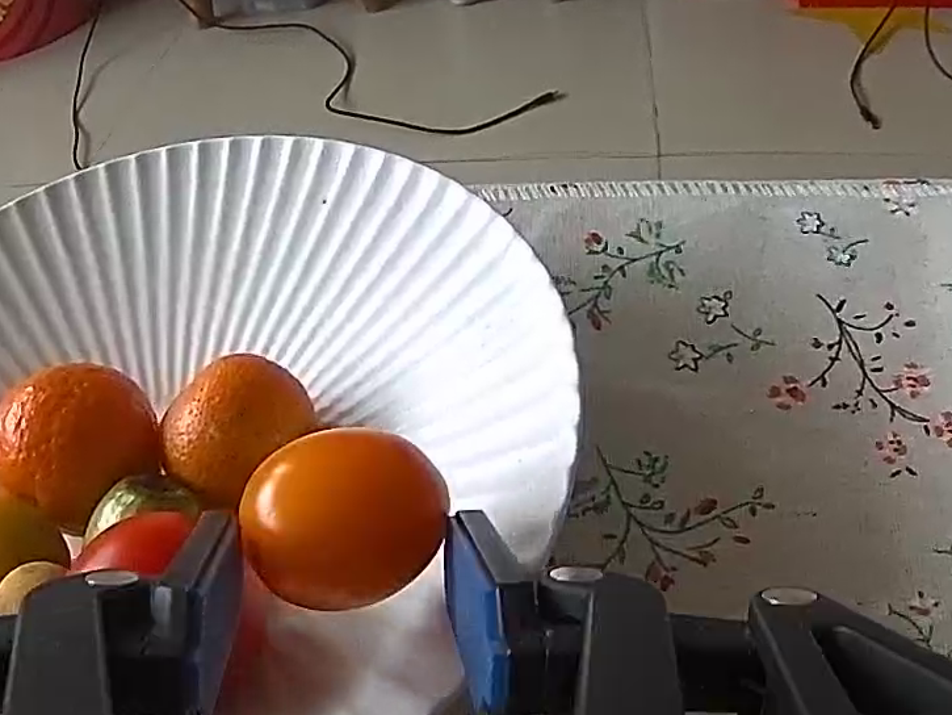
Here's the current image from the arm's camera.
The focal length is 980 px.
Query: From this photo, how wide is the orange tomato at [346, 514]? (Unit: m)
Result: 0.03 m
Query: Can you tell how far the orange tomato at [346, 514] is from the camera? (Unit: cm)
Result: 13 cm
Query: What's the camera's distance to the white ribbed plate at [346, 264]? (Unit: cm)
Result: 25 cm
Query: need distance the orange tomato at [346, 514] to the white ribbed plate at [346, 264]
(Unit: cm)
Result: 13 cm
